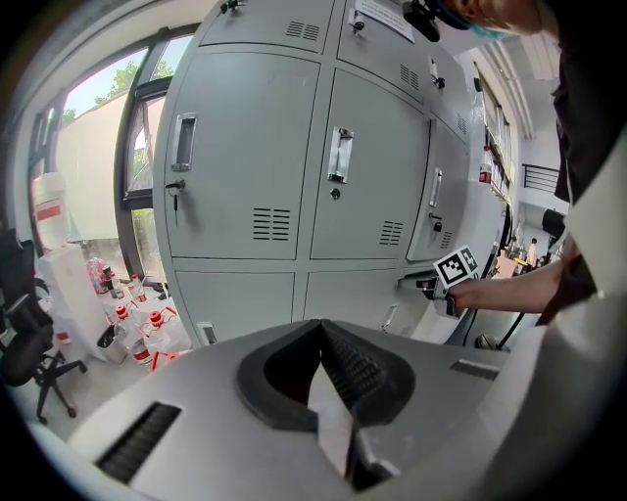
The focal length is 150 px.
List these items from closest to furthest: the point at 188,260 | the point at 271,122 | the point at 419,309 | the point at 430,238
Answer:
1. the point at 271,122
2. the point at 188,260
3. the point at 430,238
4. the point at 419,309

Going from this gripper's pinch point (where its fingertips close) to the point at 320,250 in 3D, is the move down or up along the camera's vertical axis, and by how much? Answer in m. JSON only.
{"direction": "up", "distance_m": 0.049}

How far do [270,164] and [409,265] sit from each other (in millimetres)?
463

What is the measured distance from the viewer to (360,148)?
0.861 feet

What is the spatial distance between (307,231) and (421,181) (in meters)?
0.340

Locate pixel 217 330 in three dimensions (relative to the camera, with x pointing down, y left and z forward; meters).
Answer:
(0.209, 0.250, 0.312)

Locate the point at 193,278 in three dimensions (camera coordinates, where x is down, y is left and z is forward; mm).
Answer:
(62, 255, 256)

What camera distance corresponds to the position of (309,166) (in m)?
0.252

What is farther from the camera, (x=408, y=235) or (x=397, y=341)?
(x=408, y=235)

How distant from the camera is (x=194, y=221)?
0.226 metres

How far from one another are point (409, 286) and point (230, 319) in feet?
1.538

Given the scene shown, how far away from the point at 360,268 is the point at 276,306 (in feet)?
0.741

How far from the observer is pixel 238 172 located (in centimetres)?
22.3

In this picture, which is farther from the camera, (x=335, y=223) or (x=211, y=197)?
(x=335, y=223)

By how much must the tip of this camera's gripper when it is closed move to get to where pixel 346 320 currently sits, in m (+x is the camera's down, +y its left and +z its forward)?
(0.165, -0.086, 0.312)

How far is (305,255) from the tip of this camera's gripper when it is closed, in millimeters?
207

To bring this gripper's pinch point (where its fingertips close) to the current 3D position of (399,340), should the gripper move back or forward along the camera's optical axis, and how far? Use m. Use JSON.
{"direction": "back", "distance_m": 0.040}

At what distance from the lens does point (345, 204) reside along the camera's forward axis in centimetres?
29.7

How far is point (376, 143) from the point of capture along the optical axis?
267 mm

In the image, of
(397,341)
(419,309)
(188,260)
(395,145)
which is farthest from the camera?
(419,309)

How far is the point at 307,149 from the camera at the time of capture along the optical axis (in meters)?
0.241

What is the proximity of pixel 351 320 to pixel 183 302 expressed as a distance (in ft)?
1.498

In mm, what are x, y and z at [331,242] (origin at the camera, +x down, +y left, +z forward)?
(-15, -35, 318)

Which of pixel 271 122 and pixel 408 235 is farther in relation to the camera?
pixel 408 235

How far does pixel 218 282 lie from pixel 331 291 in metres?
0.261

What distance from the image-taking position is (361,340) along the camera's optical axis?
74 mm

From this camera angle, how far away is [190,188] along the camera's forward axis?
0.673 ft
